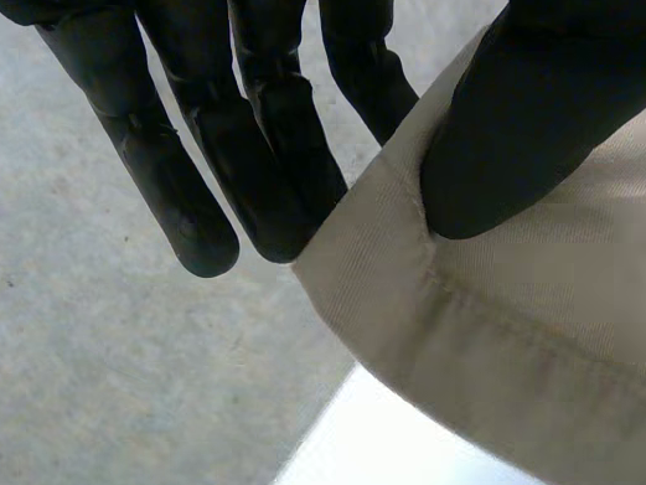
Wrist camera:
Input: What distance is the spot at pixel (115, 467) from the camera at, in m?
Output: 0.533 m
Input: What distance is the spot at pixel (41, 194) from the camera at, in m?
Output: 0.528 m
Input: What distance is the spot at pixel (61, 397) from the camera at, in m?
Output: 0.520 m
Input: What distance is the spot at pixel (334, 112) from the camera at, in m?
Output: 0.647 m
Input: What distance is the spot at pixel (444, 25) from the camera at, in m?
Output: 0.714 m
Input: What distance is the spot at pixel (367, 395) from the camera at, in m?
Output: 0.551 m
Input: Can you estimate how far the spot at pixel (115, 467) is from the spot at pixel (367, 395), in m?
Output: 0.292 m
